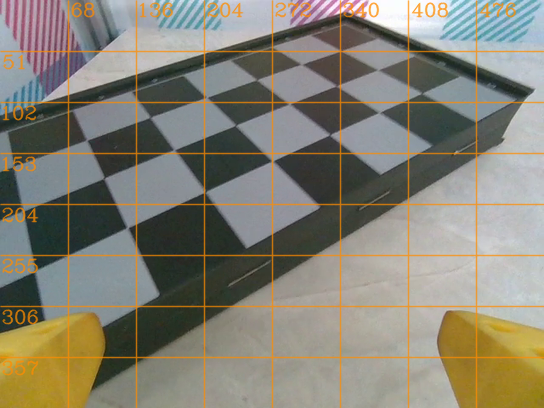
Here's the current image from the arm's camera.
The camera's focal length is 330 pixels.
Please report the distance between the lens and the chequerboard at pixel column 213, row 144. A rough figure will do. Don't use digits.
nineteen centimetres
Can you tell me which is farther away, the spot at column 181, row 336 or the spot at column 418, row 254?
the spot at column 418, row 254
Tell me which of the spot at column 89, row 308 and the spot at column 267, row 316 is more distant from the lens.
the spot at column 267, row 316
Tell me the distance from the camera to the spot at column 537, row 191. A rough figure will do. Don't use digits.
twenty-one centimetres
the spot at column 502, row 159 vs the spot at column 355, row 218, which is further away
the spot at column 502, row 159
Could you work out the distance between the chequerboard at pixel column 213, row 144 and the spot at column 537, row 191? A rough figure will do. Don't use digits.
twenty-one centimetres
